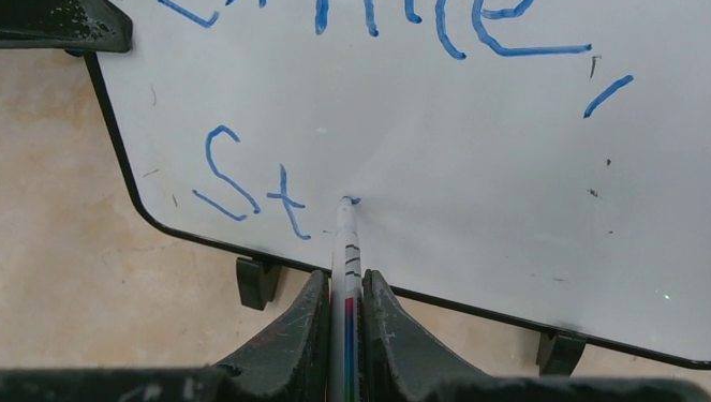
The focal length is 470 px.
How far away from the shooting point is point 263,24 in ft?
0.559

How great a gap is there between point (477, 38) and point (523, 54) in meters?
0.016

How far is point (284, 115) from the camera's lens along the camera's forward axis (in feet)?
0.631

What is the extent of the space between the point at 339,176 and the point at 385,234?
36 mm

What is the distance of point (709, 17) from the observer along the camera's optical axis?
5.15 inches

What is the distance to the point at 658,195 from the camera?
167 millimetres

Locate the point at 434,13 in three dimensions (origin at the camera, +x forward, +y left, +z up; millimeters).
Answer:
(151, -26, 61)

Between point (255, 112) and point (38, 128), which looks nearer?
point (255, 112)

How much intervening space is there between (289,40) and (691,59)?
0.430ft

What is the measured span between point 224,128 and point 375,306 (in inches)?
5.14

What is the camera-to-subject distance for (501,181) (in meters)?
0.182

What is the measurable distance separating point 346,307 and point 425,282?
0.398 ft

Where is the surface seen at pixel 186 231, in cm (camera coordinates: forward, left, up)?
(25.5, 9.3, -1.7)

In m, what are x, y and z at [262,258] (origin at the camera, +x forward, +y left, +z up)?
(0.251, 0.050, -0.031)

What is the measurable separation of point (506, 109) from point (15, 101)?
31.8cm

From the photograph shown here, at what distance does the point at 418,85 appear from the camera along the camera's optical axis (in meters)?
0.168

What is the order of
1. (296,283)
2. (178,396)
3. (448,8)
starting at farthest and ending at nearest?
(296,283) → (448,8) → (178,396)

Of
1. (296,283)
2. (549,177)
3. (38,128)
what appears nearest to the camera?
(549,177)

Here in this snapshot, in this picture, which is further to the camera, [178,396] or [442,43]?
[442,43]

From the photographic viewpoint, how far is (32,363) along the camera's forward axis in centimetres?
26.2

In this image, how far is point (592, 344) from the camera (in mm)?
218

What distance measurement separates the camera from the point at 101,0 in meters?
0.177

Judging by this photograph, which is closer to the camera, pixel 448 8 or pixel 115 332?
pixel 448 8
